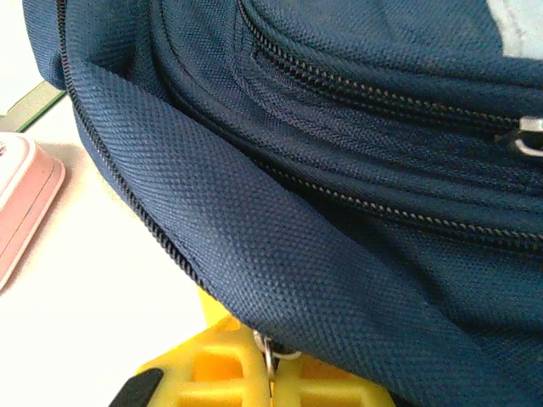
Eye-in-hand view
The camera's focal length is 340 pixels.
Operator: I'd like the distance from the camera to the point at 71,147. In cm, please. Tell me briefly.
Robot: The distance from the camera to the point at 71,147 is 20.1 cm.
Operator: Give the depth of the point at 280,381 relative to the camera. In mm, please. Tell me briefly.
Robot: From where the picture was taken, the point at 280,381 is about 61 mm away.
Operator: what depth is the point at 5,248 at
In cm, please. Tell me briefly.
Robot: From the viewpoint of this photo, the point at 5,248 is 15.8 cm away.
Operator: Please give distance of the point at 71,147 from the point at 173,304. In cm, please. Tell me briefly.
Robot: The point at 71,147 and the point at 173,304 sit about 12.8 cm from each other.
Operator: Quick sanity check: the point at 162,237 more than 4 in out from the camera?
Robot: No.
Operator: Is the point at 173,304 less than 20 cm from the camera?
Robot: Yes.
